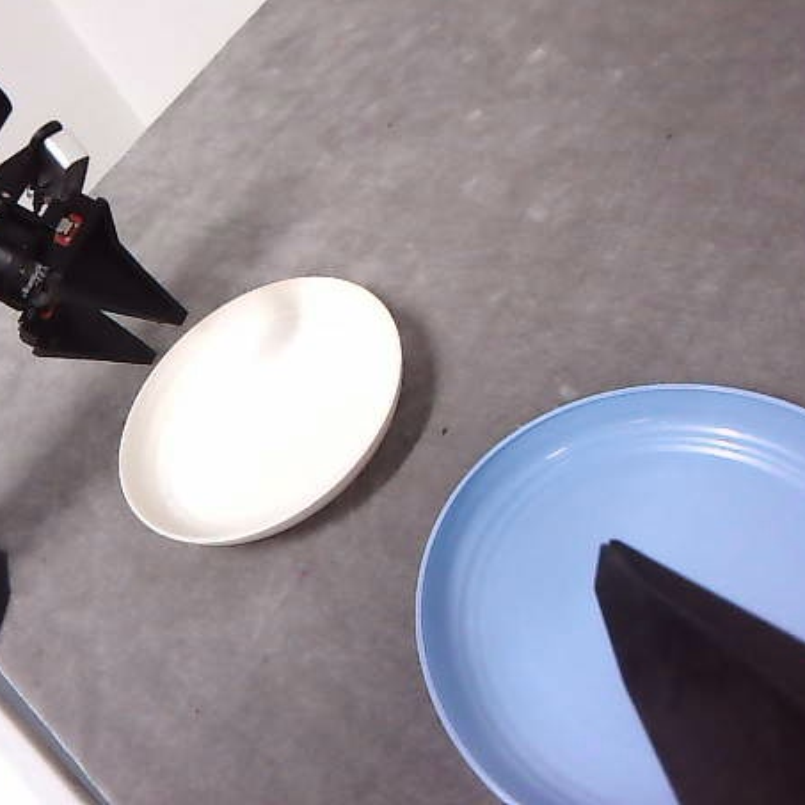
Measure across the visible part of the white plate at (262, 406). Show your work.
Actual size ~ 19.3 cm
Edge pixels: (147, 528), (377, 298)
Apparent size = sqrt((377 - 147)**2 + (528 - 298)**2) = 325 px
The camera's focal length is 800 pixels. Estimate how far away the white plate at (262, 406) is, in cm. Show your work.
Distance from the camera = focal length * actual size / apparent size = 800 * 19.3 / 325 = 47.5 cm
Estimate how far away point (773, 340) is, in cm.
37.9
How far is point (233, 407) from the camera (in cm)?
52.7
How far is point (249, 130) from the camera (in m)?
0.75
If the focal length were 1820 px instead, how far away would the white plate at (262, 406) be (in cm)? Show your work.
Distance from the camera = focal length * actual size / apparent size = 1820 * 19.3 / 325 = 108.1 cm
